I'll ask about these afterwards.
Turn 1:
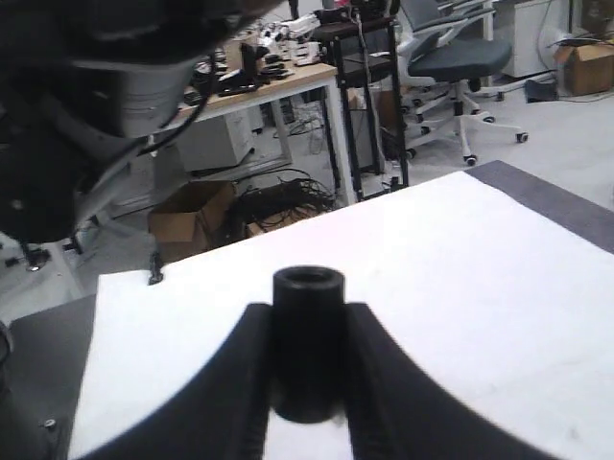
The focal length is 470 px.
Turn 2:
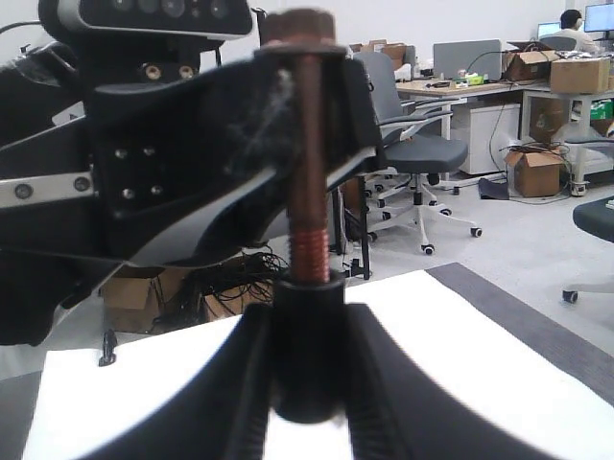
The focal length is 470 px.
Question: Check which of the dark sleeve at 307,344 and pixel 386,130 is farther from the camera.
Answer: Pixel 386,130.

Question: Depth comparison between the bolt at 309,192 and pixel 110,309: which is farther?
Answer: Pixel 110,309.

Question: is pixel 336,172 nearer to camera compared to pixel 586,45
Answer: Yes.

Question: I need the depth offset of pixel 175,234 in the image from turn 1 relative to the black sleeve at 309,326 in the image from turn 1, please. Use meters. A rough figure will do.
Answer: 2.0 m.

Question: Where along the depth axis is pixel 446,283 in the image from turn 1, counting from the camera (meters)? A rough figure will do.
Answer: 0.6 m.

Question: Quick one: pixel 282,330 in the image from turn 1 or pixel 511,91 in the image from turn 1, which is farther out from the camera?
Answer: Pixel 511,91 in the image from turn 1.

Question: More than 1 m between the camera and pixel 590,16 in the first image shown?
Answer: Yes.

